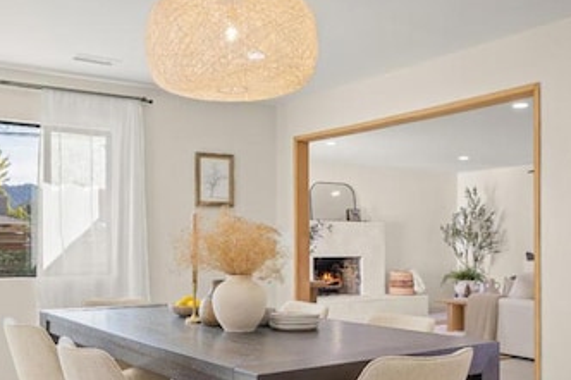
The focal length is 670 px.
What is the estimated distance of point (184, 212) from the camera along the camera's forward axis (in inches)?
232

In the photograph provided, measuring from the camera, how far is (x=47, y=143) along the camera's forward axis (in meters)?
5.19

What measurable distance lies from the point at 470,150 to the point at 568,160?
533cm

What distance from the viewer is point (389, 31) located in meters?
4.30

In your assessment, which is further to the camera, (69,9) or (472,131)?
(472,131)

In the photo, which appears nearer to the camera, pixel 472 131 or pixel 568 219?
pixel 568 219

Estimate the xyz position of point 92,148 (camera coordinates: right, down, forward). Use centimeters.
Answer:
(-154, -32, 539)

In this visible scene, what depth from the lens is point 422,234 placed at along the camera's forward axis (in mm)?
11606

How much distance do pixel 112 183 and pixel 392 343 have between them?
3550mm

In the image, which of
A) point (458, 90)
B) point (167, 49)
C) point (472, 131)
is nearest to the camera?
point (167, 49)

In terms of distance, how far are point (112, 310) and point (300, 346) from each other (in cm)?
158

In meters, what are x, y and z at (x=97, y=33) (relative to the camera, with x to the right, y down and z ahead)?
(-1.20, -0.99, 4.36)

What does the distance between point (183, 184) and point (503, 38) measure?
2.88m

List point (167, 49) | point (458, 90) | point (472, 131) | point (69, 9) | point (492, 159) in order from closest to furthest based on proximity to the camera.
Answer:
point (167, 49)
point (69, 9)
point (458, 90)
point (472, 131)
point (492, 159)

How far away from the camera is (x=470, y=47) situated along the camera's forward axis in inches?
182

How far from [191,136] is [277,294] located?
1671 mm

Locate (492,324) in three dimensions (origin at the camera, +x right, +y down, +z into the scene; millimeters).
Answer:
(2108, 1369, 6799)

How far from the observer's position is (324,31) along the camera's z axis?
4316 millimetres

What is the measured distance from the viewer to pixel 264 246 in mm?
2753

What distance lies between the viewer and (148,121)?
579 centimetres

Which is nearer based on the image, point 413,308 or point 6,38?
point 6,38

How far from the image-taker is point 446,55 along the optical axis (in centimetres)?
480

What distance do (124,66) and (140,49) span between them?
47 cm
